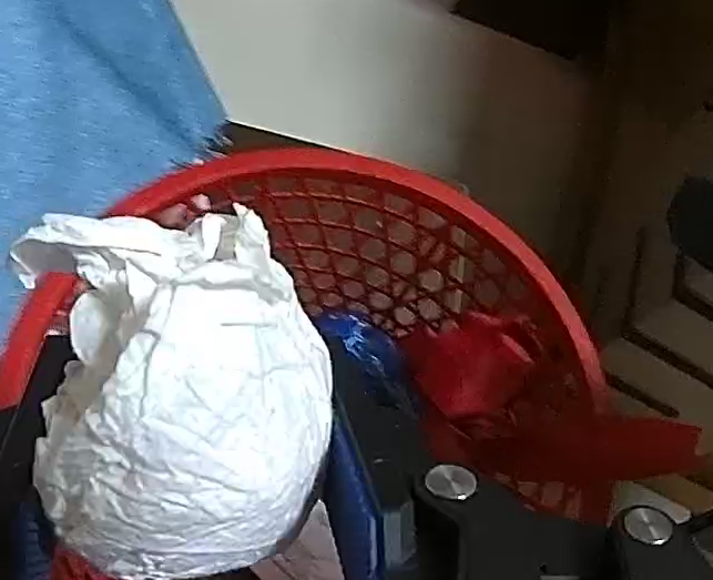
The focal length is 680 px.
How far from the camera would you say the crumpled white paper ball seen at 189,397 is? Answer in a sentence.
The crumpled white paper ball seen at 189,397 sits 85 mm from the camera.
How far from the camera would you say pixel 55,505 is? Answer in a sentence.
Pixel 55,505 sits 82 mm from the camera.
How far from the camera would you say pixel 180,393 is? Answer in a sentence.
Pixel 180,393 sits 85 mm from the camera.
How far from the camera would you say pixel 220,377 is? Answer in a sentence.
Pixel 220,377 sits 88 mm from the camera.
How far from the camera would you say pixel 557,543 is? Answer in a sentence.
Pixel 557,543 sits 85 mm from the camera.
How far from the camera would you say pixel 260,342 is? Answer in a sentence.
Pixel 260,342 sits 95 mm from the camera.
